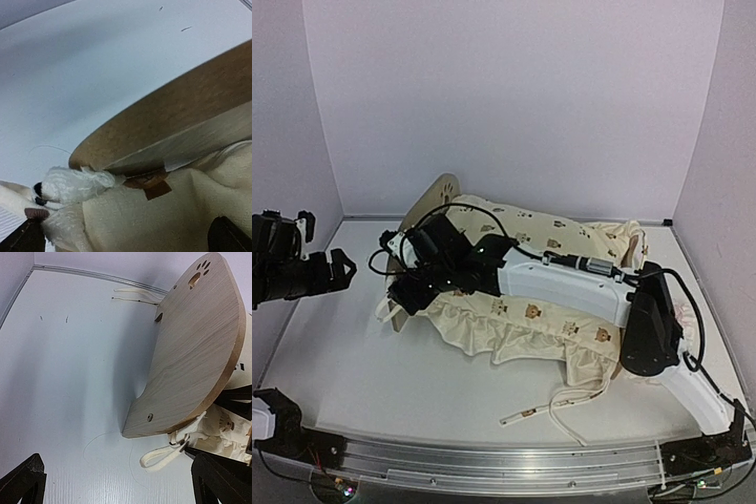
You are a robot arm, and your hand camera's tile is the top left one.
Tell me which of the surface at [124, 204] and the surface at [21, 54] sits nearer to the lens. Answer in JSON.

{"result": "surface at [124, 204]"}

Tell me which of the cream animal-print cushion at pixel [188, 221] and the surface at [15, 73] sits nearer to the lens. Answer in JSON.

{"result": "cream animal-print cushion at pixel [188, 221]"}

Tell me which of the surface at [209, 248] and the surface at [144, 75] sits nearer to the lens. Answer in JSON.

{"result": "surface at [209, 248]"}

